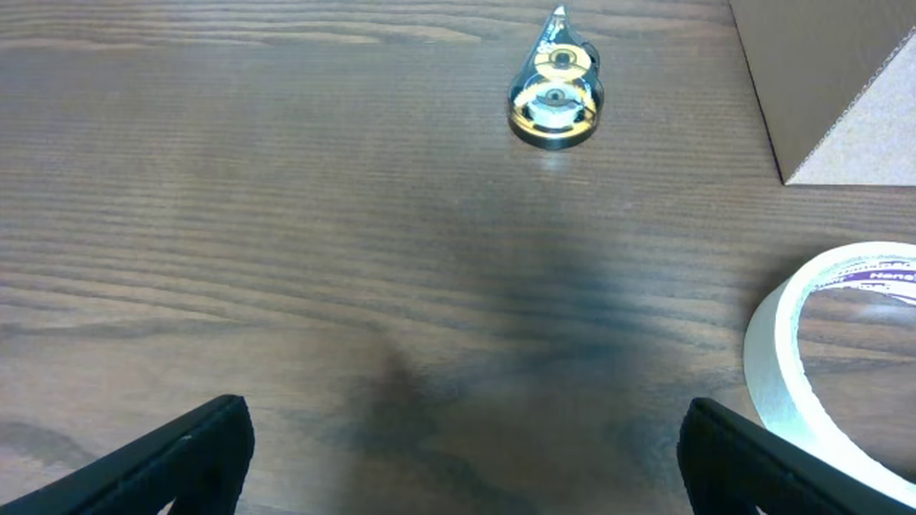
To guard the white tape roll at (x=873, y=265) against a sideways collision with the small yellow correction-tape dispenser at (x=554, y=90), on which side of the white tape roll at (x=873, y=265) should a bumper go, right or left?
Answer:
left
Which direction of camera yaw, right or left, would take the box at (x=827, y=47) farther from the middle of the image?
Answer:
left
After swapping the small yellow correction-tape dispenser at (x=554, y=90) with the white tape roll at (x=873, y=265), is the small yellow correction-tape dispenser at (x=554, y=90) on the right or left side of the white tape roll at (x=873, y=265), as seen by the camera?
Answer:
right
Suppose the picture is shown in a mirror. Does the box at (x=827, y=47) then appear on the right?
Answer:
no
